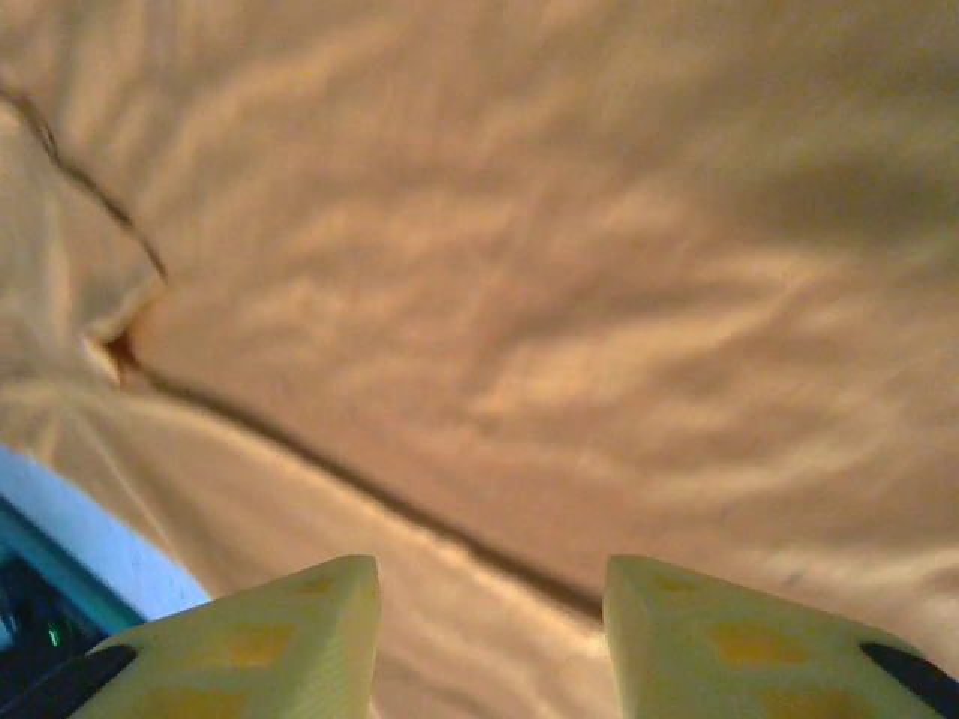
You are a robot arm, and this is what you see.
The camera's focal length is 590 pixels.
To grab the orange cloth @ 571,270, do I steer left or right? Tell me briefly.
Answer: Looks like right.
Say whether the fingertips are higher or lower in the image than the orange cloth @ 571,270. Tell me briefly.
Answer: In the image, the fingertips appear lower than the orange cloth @ 571,270.
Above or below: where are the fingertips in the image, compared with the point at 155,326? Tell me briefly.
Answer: The fingertips appear below the point at 155,326 in the image.
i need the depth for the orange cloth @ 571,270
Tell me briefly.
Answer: 18.1 centimeters, roughly.
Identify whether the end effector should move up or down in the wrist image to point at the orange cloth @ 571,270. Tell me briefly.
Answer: In the picture, up.
